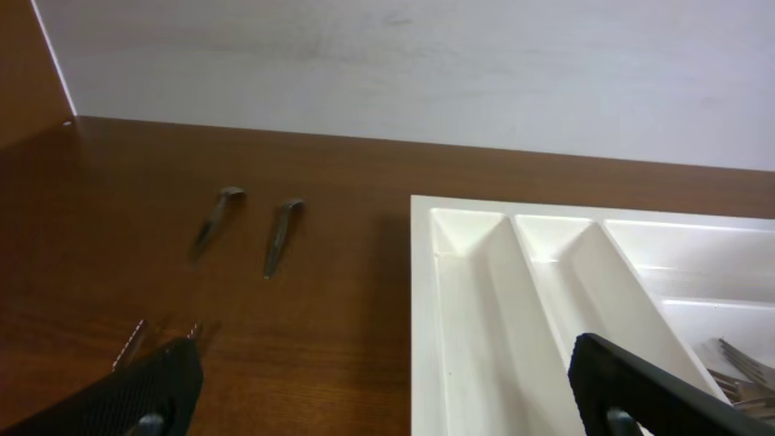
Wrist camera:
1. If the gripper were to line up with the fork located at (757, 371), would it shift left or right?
Right.
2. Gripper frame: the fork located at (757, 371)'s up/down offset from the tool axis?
Looks like 6.0 inches down.
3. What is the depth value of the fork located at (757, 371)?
Maybe 11.2 inches.
